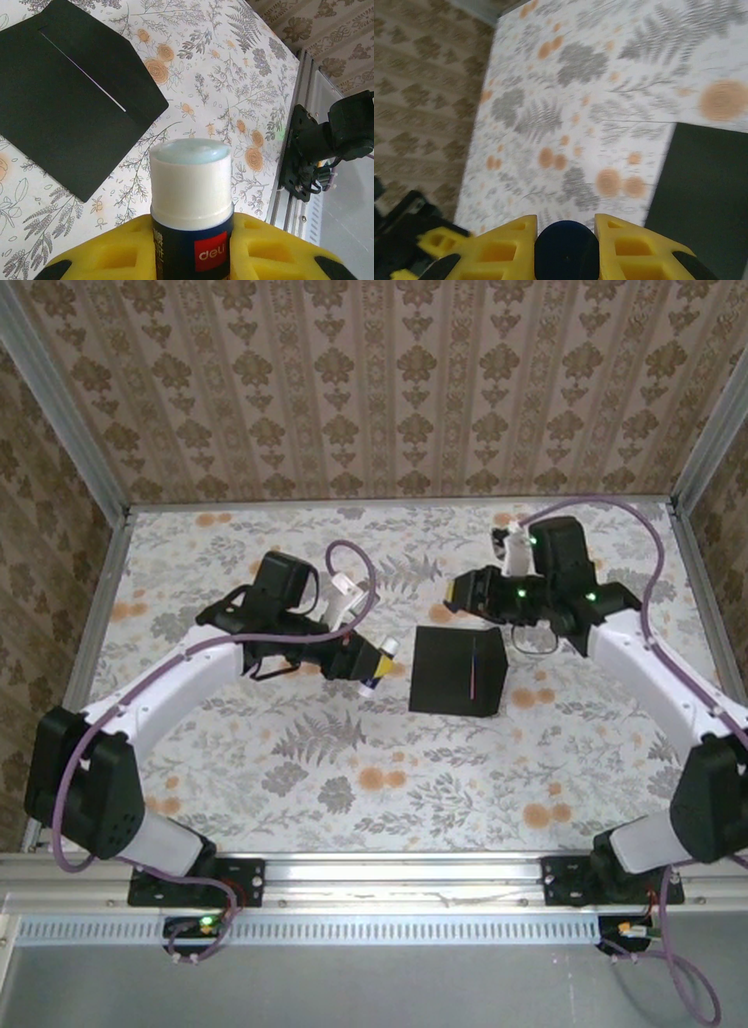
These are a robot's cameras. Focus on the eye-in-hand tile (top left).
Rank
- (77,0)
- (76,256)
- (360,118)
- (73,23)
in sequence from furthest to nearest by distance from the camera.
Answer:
1. (360,118)
2. (77,0)
3. (73,23)
4. (76,256)

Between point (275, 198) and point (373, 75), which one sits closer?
point (275, 198)

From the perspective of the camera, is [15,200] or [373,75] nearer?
[15,200]

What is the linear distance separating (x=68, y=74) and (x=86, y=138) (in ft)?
0.246

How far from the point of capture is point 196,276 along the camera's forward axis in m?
0.073

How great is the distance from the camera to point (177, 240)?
72 millimetres

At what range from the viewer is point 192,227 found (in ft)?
0.231

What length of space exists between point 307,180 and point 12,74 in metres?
0.454

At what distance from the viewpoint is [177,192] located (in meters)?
0.069

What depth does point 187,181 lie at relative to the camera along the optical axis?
68 mm

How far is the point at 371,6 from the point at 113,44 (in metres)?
0.556

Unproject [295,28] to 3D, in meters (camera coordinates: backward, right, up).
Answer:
(-0.632, 0.267, 0.274)

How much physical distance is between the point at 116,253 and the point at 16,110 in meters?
0.227

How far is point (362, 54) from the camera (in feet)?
2.018

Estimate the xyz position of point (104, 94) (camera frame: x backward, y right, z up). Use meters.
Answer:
(-0.298, -0.095, 0.052)

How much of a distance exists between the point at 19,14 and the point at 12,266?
24.7cm

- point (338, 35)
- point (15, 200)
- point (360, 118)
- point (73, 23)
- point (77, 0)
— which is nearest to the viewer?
point (15, 200)

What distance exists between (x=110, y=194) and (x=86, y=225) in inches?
1.44

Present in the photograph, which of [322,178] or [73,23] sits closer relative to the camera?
[73,23]

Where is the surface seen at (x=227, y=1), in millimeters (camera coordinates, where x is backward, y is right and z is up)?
(-525, 82, 283)

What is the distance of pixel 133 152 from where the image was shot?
29.9 cm

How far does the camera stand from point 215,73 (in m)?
0.430

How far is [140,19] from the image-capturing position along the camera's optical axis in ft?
1.217
